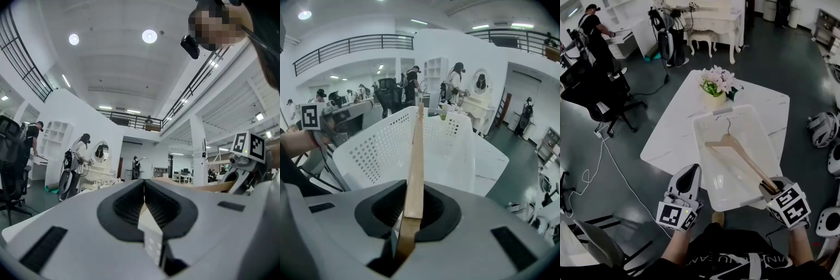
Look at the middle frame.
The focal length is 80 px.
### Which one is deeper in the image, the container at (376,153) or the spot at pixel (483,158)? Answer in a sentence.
The spot at pixel (483,158) is further away.

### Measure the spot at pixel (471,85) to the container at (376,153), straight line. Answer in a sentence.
It comes to 252.6 cm.

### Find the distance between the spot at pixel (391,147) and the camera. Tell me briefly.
31.0 cm or so.

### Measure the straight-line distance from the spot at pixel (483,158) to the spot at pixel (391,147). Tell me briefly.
roughly 48.7 cm

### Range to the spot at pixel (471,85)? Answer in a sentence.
The camera is 172.0 cm from the spot at pixel (471,85).

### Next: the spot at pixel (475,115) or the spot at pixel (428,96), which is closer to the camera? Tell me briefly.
Going with the spot at pixel (475,115).

